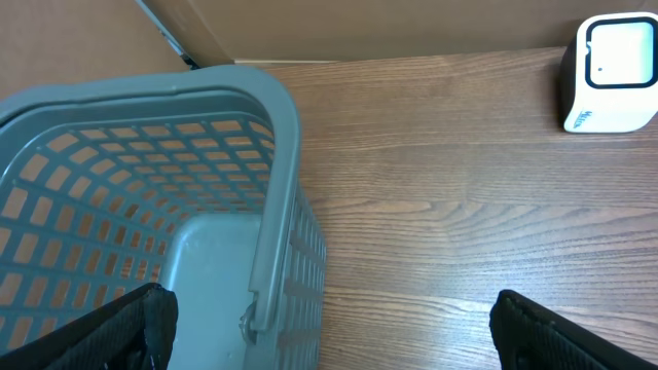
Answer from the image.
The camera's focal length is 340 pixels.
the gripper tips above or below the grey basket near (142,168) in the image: below
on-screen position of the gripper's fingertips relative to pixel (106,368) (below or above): above
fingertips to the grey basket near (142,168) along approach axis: 26.9 cm
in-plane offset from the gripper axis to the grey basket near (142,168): 20.8 cm left, 7.2 cm down
